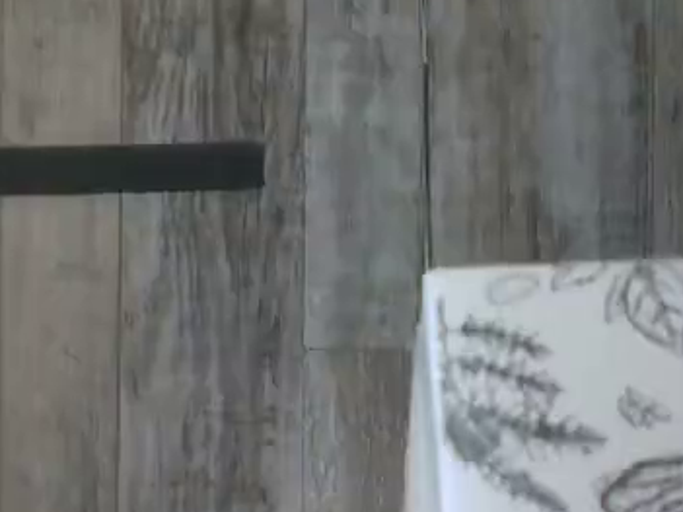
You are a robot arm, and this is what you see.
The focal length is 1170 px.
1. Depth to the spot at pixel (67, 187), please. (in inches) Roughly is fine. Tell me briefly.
Depth: 18 inches.
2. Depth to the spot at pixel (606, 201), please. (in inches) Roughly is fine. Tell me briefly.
Depth: 18 inches.
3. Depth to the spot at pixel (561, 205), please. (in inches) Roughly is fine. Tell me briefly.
Depth: 18 inches.
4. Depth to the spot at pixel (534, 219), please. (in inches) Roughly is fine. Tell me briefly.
Depth: 18 inches.
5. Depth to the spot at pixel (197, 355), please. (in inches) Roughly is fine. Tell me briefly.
Depth: 18 inches.
